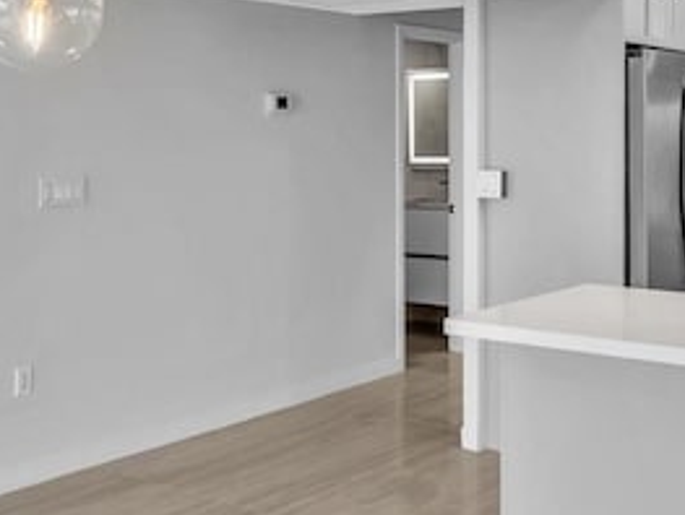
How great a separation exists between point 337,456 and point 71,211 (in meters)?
1.59

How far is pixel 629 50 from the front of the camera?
4.48 metres

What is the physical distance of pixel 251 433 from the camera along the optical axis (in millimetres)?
5466

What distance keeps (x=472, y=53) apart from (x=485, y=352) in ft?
4.48

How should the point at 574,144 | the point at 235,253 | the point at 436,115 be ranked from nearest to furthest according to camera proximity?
1. the point at 574,144
2. the point at 235,253
3. the point at 436,115

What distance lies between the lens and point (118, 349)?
16.8 ft

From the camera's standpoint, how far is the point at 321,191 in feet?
19.6

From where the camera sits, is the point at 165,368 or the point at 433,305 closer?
the point at 165,368

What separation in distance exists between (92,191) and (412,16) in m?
2.46

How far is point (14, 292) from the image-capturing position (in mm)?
4698

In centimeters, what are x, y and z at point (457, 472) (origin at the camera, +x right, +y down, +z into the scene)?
(50, 92, 475)

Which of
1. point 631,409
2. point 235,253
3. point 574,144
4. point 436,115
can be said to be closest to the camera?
point 631,409

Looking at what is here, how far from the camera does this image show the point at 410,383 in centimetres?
637

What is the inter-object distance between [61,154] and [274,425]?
173 cm

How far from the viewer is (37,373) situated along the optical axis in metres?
4.81

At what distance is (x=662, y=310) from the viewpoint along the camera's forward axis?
3030 millimetres

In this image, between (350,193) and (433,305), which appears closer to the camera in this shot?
(350,193)

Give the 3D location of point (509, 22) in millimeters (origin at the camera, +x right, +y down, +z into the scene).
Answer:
(751, -1064, 4773)

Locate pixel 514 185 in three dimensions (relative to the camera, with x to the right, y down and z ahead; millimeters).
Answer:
(775, -323, 4820)

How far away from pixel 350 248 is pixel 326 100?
85 cm

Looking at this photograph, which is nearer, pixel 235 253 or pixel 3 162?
pixel 3 162

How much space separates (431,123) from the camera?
822cm

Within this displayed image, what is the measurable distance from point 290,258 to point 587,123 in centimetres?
193
